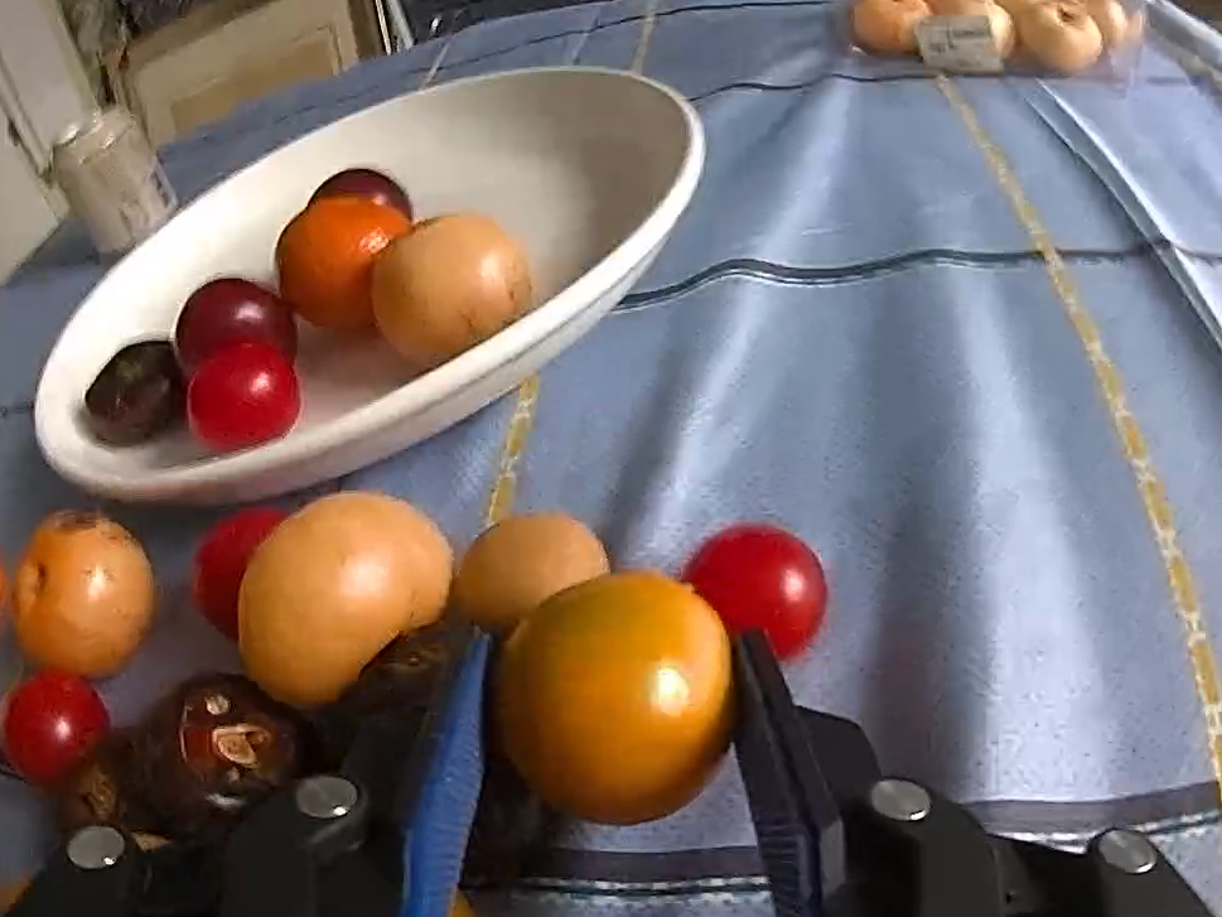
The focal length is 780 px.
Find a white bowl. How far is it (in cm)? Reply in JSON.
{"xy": [581, 164], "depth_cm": 28.6}
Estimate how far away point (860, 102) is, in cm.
30.2
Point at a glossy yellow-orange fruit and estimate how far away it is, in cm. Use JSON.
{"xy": [617, 676], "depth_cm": 10.3}
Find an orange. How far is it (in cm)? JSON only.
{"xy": [329, 249], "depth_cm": 21.6}
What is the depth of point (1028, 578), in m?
0.137
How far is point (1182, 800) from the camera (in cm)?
9.8
